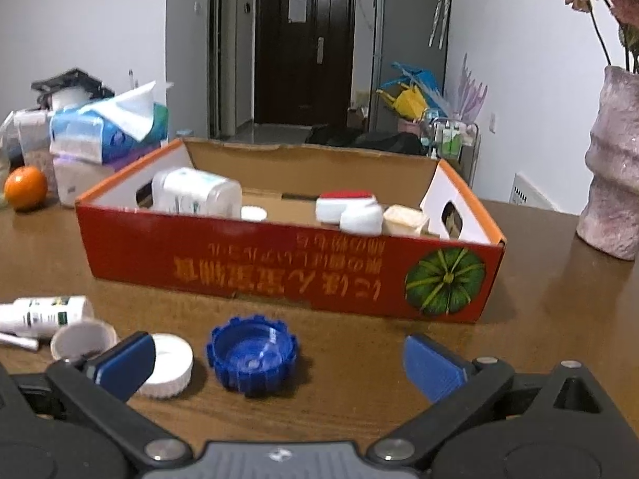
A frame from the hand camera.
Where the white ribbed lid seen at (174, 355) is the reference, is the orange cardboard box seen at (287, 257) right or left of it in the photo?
right
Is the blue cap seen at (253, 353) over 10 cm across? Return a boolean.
false
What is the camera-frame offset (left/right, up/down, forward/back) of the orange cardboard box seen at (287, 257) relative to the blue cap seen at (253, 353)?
2.1 cm right, 5.7 cm up, 3.6 cm forward
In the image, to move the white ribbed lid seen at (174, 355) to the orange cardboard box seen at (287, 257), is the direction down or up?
up
